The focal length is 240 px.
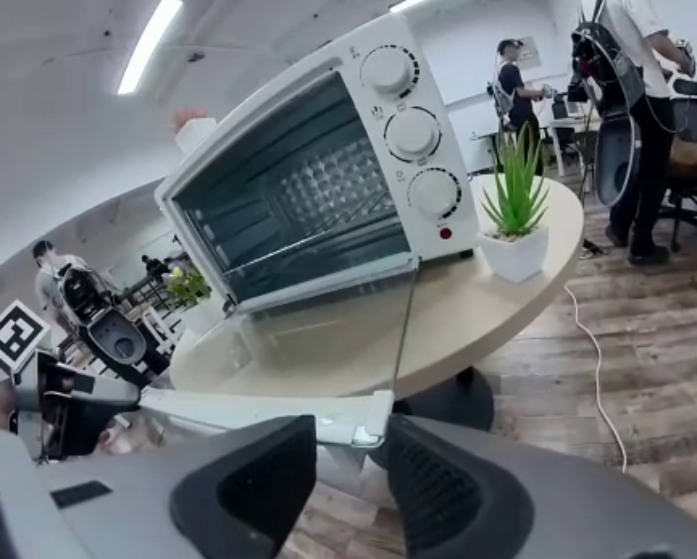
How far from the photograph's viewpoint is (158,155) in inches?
115.12

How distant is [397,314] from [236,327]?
12.23 inches

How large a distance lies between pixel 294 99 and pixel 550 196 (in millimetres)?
425

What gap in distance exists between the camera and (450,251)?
26.0cm

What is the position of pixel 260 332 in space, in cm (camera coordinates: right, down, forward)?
(-13.4, 7.9, 35.4)

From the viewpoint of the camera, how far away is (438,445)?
0.233 ft

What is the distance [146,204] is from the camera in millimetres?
3549

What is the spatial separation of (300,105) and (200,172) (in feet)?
0.556

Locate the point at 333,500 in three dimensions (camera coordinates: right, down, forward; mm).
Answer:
(-59, 790, 685)

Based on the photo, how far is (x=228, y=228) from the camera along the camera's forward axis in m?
0.429

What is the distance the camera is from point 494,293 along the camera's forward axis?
20.6 centimetres

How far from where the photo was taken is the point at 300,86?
0.220 metres

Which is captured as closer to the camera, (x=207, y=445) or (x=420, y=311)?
(x=207, y=445)

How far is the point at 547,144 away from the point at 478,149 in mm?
1232

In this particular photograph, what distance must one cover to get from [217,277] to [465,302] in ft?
1.250

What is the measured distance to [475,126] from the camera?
12.398 ft

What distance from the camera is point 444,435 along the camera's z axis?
77 millimetres

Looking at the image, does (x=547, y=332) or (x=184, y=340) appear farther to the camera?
(x=547, y=332)

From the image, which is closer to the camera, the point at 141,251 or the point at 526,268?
the point at 526,268

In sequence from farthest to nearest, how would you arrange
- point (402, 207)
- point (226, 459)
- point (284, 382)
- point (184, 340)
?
point (184, 340) > point (402, 207) > point (284, 382) > point (226, 459)

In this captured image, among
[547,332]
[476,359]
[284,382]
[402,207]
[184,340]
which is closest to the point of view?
[476,359]

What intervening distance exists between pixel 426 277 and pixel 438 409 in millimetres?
767

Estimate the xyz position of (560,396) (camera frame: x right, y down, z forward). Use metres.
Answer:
(0.779, 0.416, 0.662)
